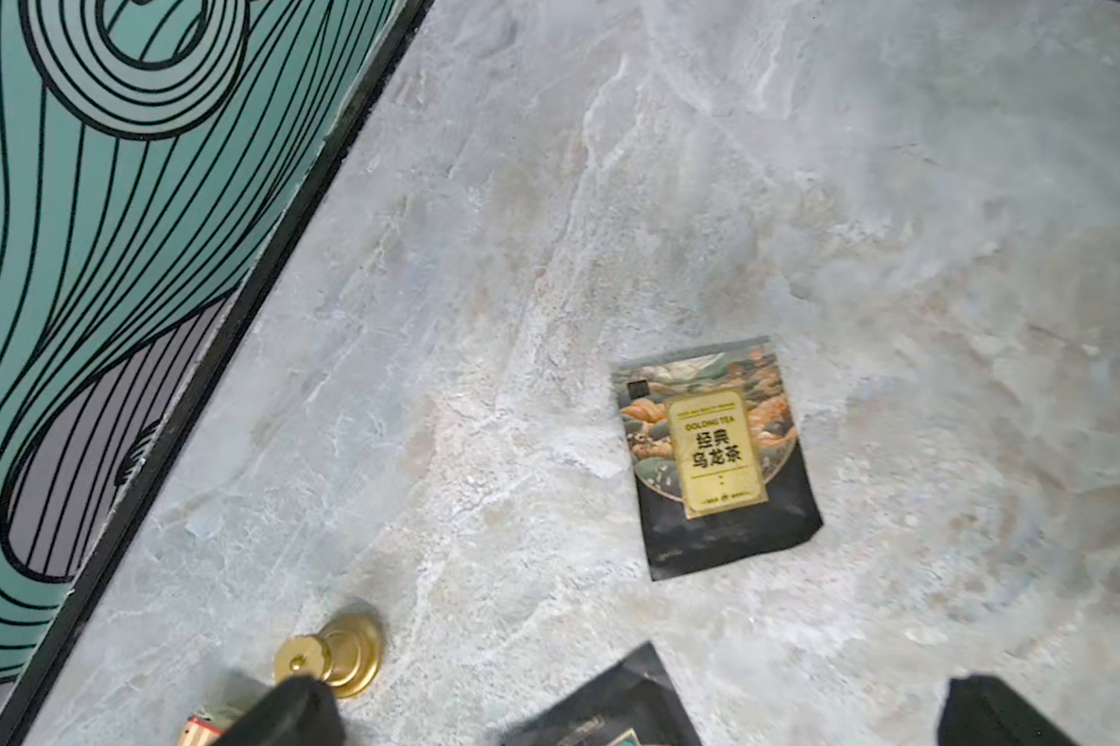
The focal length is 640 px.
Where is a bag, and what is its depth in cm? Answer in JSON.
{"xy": [704, 406], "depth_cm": 29.5}
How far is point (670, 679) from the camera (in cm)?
26.4
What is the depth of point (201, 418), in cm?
29.8
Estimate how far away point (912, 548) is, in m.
0.28
